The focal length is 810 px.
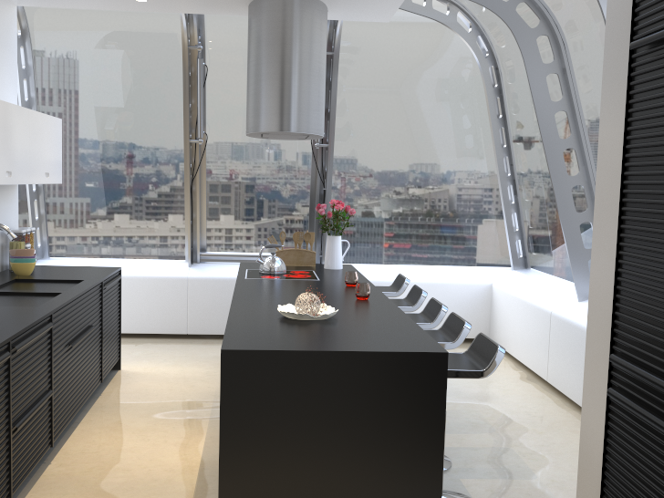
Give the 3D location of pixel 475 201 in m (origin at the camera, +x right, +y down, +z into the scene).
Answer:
(1.50, -0.50, 8.46)

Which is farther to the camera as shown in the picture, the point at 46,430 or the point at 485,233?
the point at 485,233

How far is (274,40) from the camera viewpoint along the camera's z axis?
5730mm

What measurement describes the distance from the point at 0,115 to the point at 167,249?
3579mm

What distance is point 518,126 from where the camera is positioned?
307 inches

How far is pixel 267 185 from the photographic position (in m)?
8.22

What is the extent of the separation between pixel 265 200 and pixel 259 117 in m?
2.46

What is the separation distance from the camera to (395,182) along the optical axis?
327 inches

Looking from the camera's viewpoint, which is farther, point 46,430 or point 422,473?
point 46,430

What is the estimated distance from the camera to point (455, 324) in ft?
15.0

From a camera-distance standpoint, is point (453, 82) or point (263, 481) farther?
point (453, 82)

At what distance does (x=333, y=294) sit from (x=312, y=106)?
1.43 meters

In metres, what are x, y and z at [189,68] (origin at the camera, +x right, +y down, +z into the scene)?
(-1.33, -1.68, 7.55)

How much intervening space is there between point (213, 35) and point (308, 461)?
5.07 meters

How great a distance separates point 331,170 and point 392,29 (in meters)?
1.49

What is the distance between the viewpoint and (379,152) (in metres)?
8.19

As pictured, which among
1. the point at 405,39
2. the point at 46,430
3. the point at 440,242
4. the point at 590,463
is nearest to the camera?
the point at 590,463

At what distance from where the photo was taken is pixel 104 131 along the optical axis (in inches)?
311

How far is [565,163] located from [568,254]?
71cm

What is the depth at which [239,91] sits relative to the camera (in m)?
7.87

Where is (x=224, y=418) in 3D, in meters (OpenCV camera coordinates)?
(-0.47, 0.74, 3.53)

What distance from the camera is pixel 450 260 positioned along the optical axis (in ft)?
28.5

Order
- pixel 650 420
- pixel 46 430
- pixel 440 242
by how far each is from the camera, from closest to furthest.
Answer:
pixel 650 420 < pixel 46 430 < pixel 440 242
